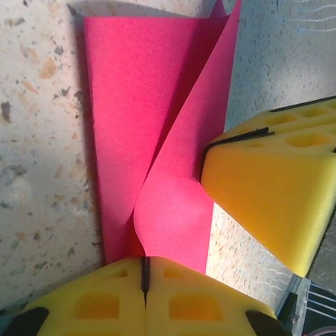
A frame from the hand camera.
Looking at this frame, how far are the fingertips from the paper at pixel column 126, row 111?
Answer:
That's about 4.8 centimeters.
